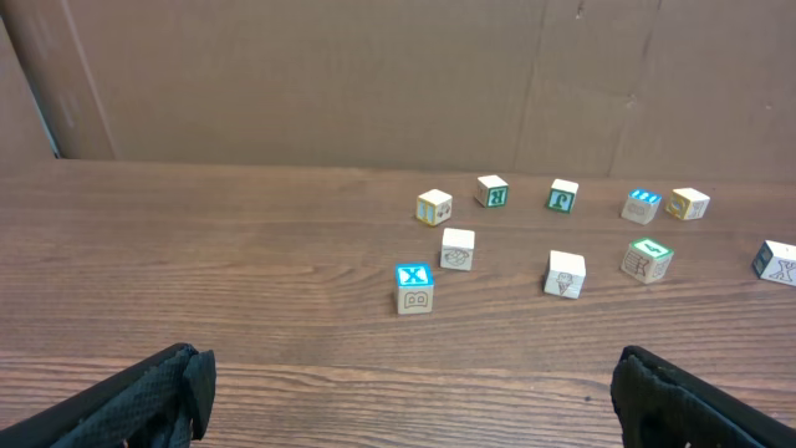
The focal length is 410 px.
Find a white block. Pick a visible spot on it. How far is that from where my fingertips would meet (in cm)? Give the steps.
Where the fingertips would meet: at (395, 368), depth ≈ 9.5 cm
White block: at (457, 238), depth ≈ 39.8 cm
Ahead = object depth - fingertip depth = 39.8 - 9.5 = 30.3 cm
Right of the fingertips ≈ 5.7 cm
Down from the fingertips ≈ -2.1 cm
Distance = √(ahead² + right² + down²) = √(30.3² + 5.7² + (-2.1)²) = 30.9 cm
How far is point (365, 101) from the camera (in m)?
0.584
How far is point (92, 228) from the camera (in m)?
0.452
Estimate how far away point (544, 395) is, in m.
0.281
